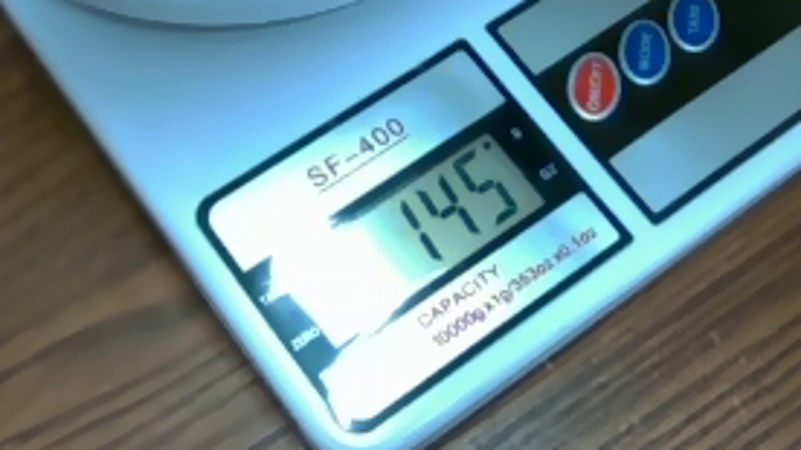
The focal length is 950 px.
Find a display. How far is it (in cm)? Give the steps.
Location: (468, 198)
Endpoints: (383, 254), (515, 164)
Apparent size = √((515 − 383)² + (254 − 164)²) = 160 px
Physical size ≈ 3.2 cm
Distance = focal length × physical size ÷ apparent size = 950 × 3.2 ÷ 160 = 19.0 cm
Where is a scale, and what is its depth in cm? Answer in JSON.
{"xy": [442, 111], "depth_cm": 19.1}
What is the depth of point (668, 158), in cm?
19.0
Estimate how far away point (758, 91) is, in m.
0.20
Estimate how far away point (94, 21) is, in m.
0.20
